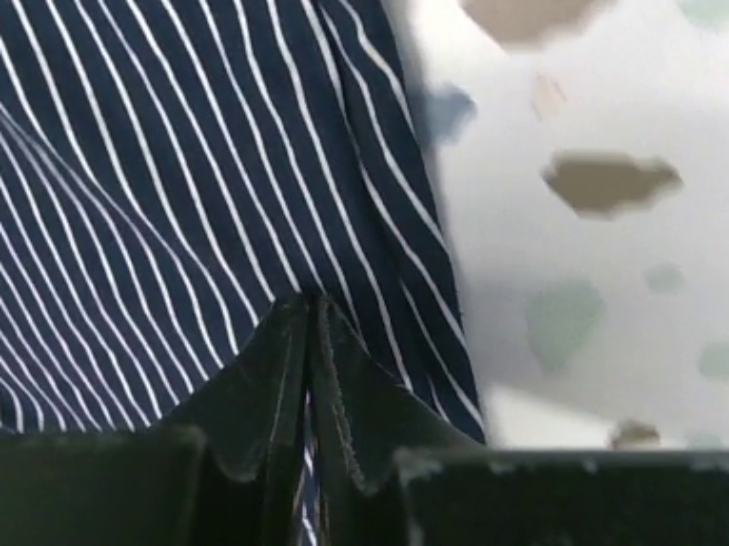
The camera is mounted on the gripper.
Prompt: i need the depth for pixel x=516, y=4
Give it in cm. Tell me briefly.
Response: Pixel x=516, y=4 has a depth from the camera of 10.9 cm.

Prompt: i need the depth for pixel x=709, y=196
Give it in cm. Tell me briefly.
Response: Pixel x=709, y=196 has a depth from the camera of 11.6 cm.

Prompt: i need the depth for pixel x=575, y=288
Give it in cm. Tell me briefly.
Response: Pixel x=575, y=288 has a depth from the camera of 13.3 cm.

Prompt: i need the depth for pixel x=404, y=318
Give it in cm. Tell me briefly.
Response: Pixel x=404, y=318 has a depth from the camera of 14.2 cm.

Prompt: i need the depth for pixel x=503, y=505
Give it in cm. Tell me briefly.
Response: Pixel x=503, y=505 has a depth from the camera of 3.3 cm.

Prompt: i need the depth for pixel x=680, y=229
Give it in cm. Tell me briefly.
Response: Pixel x=680, y=229 has a depth from the camera of 12.1 cm.

